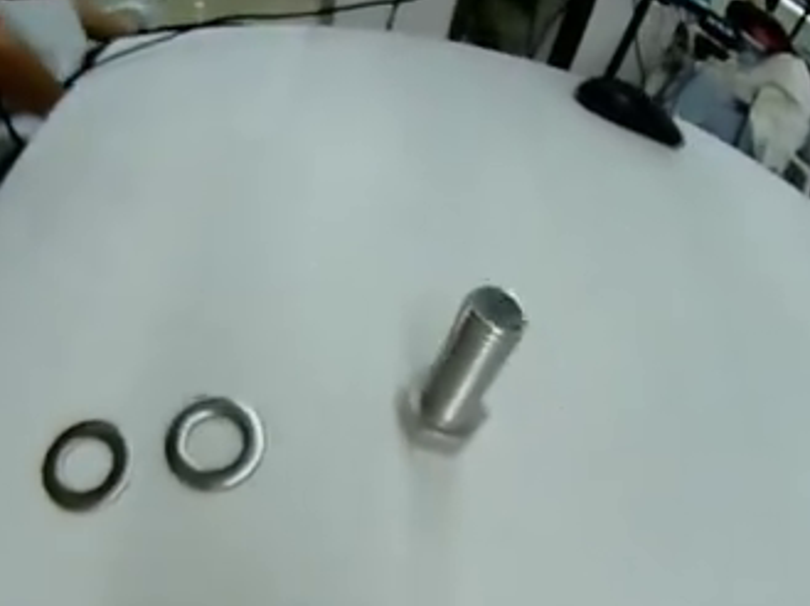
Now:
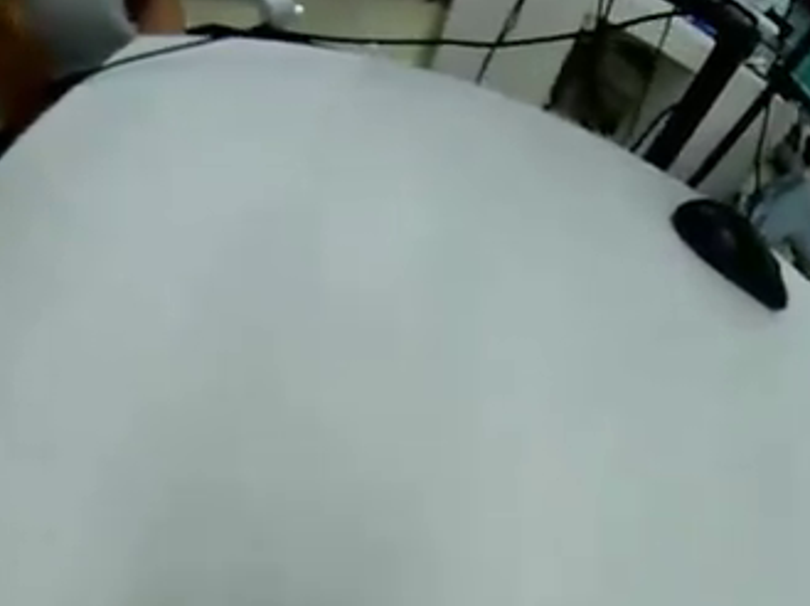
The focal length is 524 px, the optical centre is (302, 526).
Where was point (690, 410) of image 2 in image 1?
[621, 206]
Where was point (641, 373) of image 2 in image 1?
[576, 187]
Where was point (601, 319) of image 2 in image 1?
[536, 159]
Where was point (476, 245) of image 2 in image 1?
[432, 127]
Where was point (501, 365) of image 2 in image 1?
[476, 188]
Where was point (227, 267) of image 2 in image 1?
[264, 159]
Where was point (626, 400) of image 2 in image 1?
[571, 202]
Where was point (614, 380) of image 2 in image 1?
[558, 191]
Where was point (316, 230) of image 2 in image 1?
[318, 132]
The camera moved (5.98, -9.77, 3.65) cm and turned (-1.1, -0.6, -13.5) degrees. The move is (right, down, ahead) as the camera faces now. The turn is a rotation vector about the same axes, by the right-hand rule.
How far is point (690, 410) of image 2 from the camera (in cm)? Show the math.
Match in image 1: (621, 206)
Lens distortion: too large to triangulate
Depth ≈ 19.6 cm
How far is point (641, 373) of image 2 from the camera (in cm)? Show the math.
Match in image 1: (576, 187)
Lens distortion: too large to triangulate
Depth ≈ 19.8 cm
